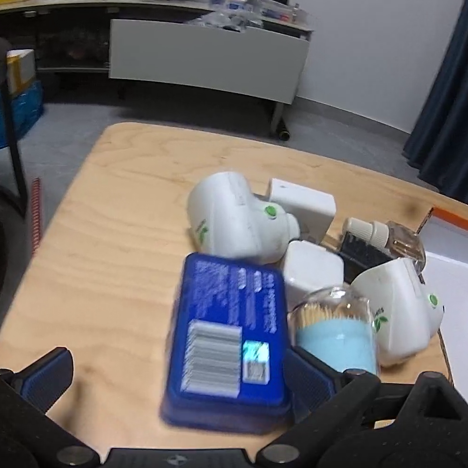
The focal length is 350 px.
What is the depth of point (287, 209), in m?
0.208
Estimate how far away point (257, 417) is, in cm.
13.1
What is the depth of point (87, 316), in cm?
16.9
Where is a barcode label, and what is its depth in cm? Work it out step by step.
Location: (213, 345)
Opposite edges: (185, 355), (240, 362)
Apparent size = √((240 − 185)² + (362 − 355)²) = 55 px
True size ≈ 2.3 cm
Depth = focal length × true size ÷ apparent size = 350 × 2.3 ÷ 55 = 14.6 cm
